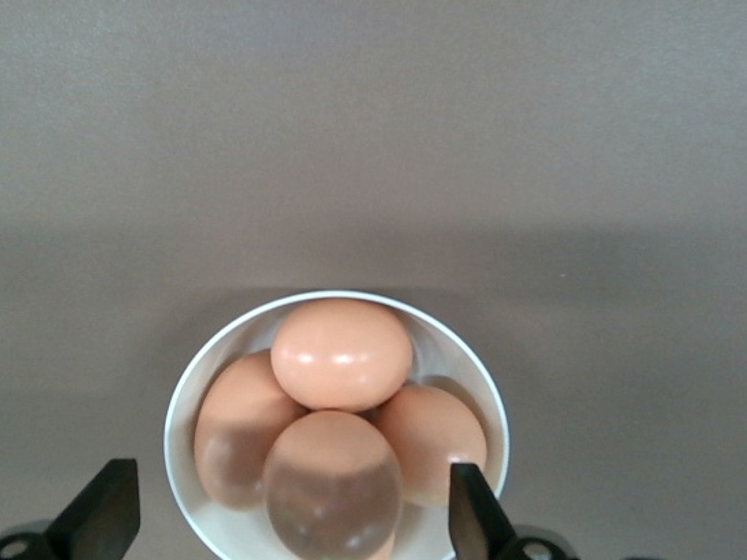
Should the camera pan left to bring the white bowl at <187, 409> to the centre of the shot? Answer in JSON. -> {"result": "yes"}
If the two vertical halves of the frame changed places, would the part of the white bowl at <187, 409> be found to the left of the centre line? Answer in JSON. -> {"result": "no"}
